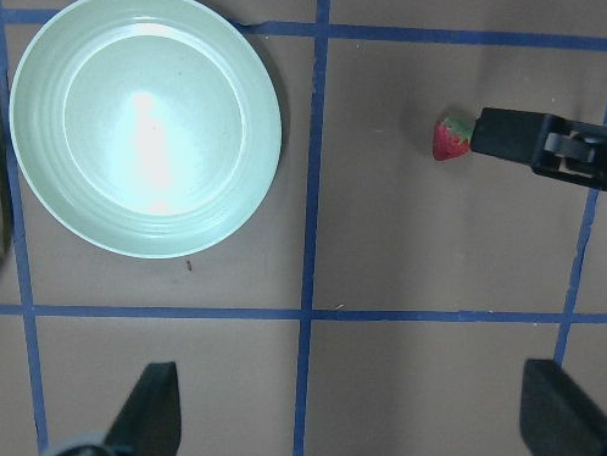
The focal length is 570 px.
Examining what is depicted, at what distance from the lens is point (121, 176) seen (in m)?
0.447

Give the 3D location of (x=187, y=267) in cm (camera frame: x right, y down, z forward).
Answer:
(-9.8, 3.3, 48.0)

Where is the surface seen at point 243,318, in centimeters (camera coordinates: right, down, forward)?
(-5.3, 7.9, 49.7)

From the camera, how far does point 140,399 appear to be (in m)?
0.123

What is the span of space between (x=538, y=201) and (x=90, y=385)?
16.61 inches

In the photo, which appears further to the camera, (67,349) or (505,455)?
(505,455)

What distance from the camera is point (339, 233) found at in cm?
47.7

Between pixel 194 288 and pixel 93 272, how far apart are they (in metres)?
0.084

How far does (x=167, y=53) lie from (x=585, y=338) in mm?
438

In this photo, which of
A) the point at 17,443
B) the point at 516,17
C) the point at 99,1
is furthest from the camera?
the point at 17,443

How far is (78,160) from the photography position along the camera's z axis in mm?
440

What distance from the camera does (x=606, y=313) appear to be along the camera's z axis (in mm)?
514

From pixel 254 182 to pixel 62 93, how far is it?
0.155 metres

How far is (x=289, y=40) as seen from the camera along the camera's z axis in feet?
1.407

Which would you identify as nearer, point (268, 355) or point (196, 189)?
point (196, 189)

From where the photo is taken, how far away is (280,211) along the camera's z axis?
46.9 centimetres

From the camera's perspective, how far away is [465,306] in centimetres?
50.4

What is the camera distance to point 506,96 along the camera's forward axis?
44.9cm

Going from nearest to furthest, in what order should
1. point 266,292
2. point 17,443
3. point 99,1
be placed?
1. point 99,1
2. point 266,292
3. point 17,443

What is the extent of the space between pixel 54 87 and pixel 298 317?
0.266m

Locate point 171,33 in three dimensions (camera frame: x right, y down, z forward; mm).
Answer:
(-96, -141, 416)

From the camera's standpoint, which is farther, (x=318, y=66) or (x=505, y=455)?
(x=505, y=455)

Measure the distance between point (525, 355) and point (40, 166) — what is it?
444mm
